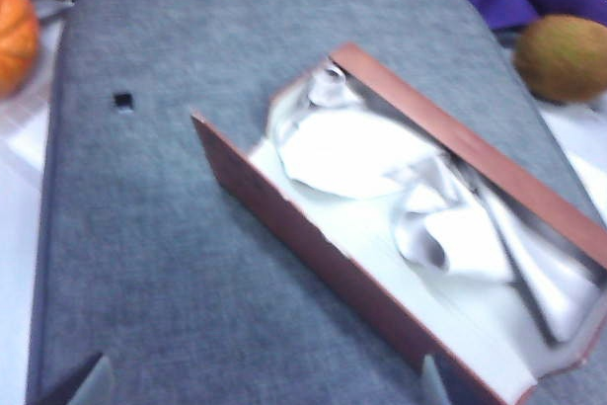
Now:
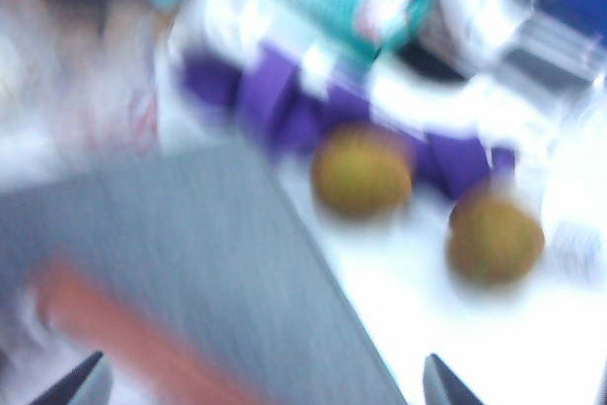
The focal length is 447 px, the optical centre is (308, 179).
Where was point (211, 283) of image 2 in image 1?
[438, 92]
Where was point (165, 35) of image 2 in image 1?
out of view
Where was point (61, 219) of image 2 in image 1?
[311, 16]
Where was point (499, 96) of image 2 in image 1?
out of view
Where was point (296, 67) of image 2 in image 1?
out of view
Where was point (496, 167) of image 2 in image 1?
out of view
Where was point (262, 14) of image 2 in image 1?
out of view
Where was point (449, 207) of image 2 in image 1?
out of view
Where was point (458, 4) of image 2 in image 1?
out of view
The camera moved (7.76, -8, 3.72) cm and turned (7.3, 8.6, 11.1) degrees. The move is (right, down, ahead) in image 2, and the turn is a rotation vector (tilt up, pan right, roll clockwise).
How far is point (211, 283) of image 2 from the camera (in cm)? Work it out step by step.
In image 1: (438, 92)
Lens distortion: small
Without the rotation = (438, 92) rotated by (-7.3, -8.6, -11.1) degrees = (354, 136)
Disparity in y = 136 - 283 = -147 px
Pixels from centre = 136 - 179 = -43 px
Depth = (focal length * move down - pixels from centre * move ahead) / disparity = (447 * (-8) - (-43) * 3.72) / (-147) = (-3576 - (-159.96)) / (-147) = -3416.04 / (-147) = 23.2 cm
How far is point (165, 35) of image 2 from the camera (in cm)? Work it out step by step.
In image 1: out of view, so can't triangulate
Depth ~ 40.3 cm
